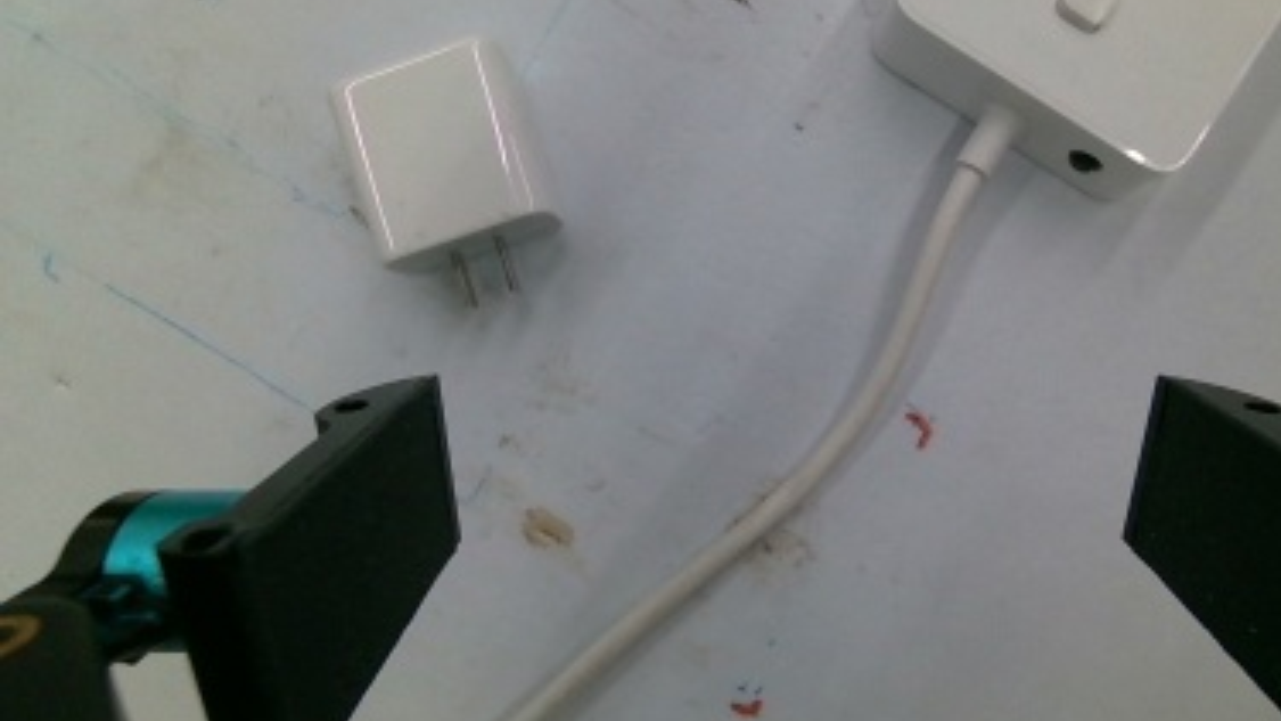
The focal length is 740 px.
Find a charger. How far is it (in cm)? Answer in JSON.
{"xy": [442, 148], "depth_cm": 18.8}
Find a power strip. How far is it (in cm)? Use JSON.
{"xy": [1094, 66], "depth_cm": 18.2}
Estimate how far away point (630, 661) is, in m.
0.219
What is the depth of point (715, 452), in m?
0.216
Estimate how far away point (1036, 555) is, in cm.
21.6
